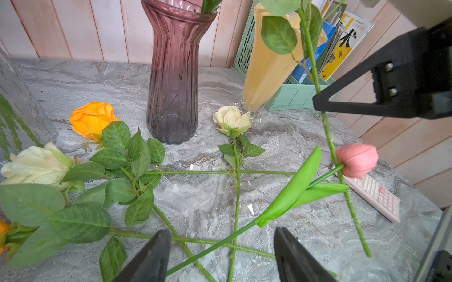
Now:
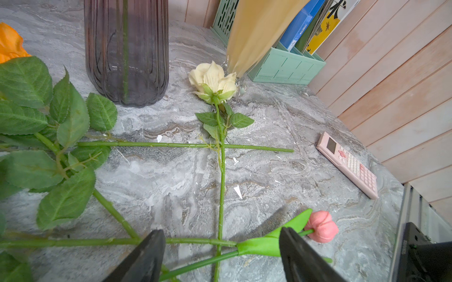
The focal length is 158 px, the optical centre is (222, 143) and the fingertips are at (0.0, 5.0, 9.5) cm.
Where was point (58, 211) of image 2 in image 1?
[135, 216]
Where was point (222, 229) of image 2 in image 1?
[236, 237]
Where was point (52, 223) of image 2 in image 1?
[132, 223]
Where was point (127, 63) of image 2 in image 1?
[171, 112]
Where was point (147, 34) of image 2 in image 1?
[184, 90]
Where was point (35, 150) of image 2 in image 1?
[121, 178]
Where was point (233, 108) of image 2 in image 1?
[249, 138]
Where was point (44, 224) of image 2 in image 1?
[129, 223]
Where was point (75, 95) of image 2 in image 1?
[143, 142]
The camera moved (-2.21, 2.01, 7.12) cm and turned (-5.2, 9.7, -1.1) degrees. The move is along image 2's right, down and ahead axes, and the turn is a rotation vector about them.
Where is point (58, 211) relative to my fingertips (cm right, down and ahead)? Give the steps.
Same point in image 1: (135, 216)
Lens distortion: small
Without the rotation = (135, 216) rotated by (5.2, -9.7, 1.1) degrees = (99, 205)
Disparity in x = 99 − 58 = 41 px
Pixels from centre = 99 − 222 = -123 px
Depth = (focal length × move right − pixels from centre × move ahead) / disparity = (158 × (-2.21) − (-123) × 7.12) / 41 = (-349.18 − (-875.76)) / 41 = 526.58 / 41 = 12.8 cm
Right of the camera ≈ -13.3 cm
Down from the camera ≈ 5.1 cm
From the fingertips = (right, down, depth) − fingertips = (-13.3, 5.1, 12.8) − (0.0, 5.0, 9.5) = (-13.3, 0.1, 3.3) cm
Is that point where the fingertips would close? no
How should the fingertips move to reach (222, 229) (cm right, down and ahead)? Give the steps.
Same point in image 1: (236, 237)
Lens distortion: small
Without the rotation = (236, 237) rotated by (5.2, -9.7, 1.1) degrees = (208, 219)
Disparity in x = 208 − 222 = -14 px
Pixels from centre = 208 − 222 = -14 px
Depth = (focal length × move right − pixels from centre × move ahead) / disparity = (158 × (-2.21) − (-14) × 7.12) / (-14) = (-349.18 − (-99.68)) / (-14) = -249.5 / (-14) = 17.8 cm
Right of the camera ≈ 0.0 cm
Down from the camera ≈ 9.0 cm
From the fingertips = (right, down, depth) − fingertips = (0.0, 9.0, 17.8) − (0.0, 5.0, 9.5) = (0.0, 4.0, 8.3) cm
Is that point where the fingertips would close? no
